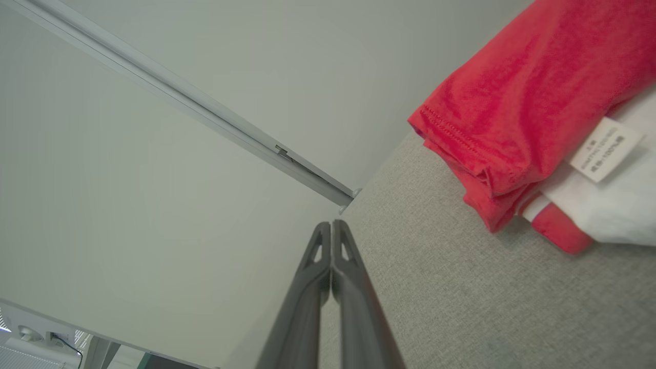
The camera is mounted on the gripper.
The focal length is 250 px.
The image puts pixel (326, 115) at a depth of 655mm.
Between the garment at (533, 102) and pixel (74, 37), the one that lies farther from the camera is pixel (74, 37).
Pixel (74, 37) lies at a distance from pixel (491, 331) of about 867mm.
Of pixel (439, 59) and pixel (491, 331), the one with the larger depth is pixel (439, 59).
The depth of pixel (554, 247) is 147mm.
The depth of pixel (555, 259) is 143mm.
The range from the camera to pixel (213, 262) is 839mm.
